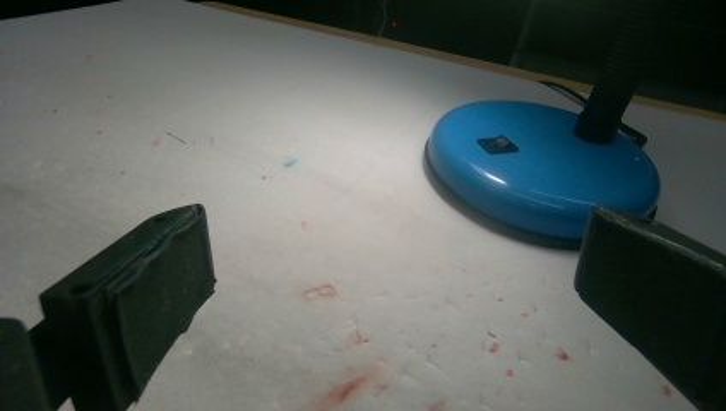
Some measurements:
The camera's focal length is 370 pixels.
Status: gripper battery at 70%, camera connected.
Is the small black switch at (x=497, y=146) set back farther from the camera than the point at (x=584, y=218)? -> Yes.
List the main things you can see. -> Lamp base with flexible neck, gripper fingers, stained white table
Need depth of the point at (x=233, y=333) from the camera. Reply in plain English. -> The point at (x=233, y=333) appears at a camera distance of 0.15 m.
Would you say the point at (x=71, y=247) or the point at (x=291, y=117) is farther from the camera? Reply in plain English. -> Between the point at (x=71, y=247) and the point at (x=291, y=117), the greater distance from the camera belongs to the point at (x=291, y=117).
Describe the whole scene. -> A blue, rounded lamp base with a black switch and a dark flexible neck stands on a white surface marked with red and blue stains. Two dark gripper fingers reach in from the left and right sides. The background beyond the table is very dark.
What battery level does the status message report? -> 70%
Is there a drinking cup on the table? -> No, there isn't.
